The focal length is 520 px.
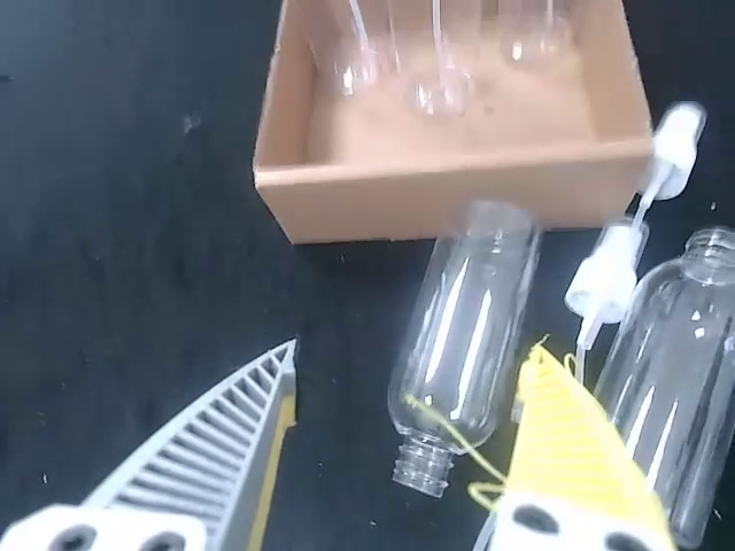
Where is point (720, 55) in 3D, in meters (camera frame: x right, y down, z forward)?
(0.189, -0.109, 0.267)

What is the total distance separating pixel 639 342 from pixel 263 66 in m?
0.28

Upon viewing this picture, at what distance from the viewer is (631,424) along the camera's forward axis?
19.0 centimetres

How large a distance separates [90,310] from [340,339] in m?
0.15

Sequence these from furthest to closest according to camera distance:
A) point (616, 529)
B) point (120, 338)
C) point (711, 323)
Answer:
point (120, 338) → point (711, 323) → point (616, 529)

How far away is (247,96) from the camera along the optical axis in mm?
336

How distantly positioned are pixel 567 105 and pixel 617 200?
2.89 inches

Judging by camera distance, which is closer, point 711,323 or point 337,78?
point 711,323

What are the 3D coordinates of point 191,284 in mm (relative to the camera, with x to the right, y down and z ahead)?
(-87, 9, 280)

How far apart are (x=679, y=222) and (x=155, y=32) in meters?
0.37

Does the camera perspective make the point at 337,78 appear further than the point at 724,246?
Yes

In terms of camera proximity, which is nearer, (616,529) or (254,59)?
(616,529)

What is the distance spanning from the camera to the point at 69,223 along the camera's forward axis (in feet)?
1.06

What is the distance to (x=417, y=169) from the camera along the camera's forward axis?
0.679 feet

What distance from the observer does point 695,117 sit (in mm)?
242

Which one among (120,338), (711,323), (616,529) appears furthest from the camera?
(120,338)

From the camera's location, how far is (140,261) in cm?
29.6

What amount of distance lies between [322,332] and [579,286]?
116 millimetres

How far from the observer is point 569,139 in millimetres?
261

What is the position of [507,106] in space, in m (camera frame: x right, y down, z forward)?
(0.081, -0.086, 0.278)

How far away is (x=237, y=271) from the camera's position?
276mm

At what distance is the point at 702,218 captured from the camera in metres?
0.23

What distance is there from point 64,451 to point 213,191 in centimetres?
15.5
